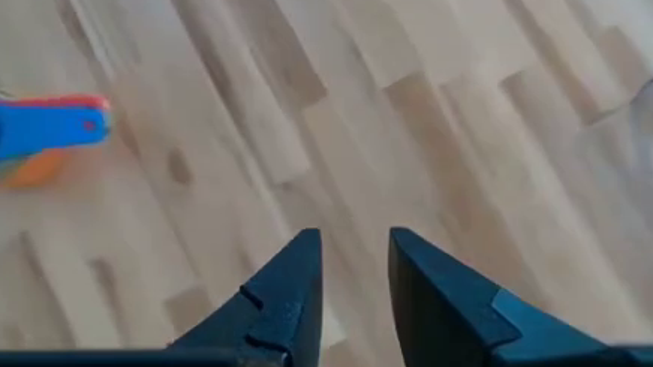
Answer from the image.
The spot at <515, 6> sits 43 centimetres from the camera.
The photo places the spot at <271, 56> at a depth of 44 centimetres.
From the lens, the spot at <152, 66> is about 45 centimetres away.
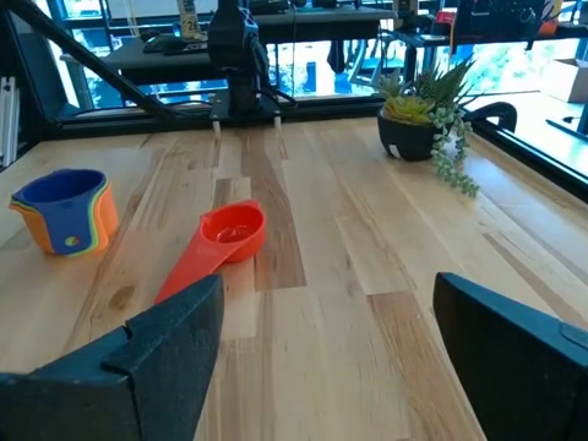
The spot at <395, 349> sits 27 centimetres from the camera.
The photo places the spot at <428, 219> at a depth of 41 centimetres.
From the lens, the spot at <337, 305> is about 31 centimetres away.
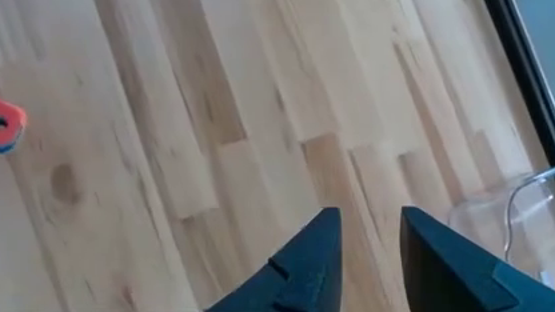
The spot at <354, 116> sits 43 centimetres from the camera.
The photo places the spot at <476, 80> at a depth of 46 centimetres.
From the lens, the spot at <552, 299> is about 6 centimetres away.
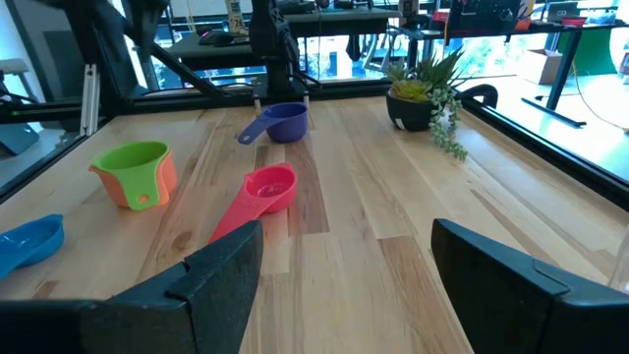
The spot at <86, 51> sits 62 centimetres from the camera.
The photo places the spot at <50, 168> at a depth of 48 centimetres.
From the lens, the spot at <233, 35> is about 115 centimetres away.
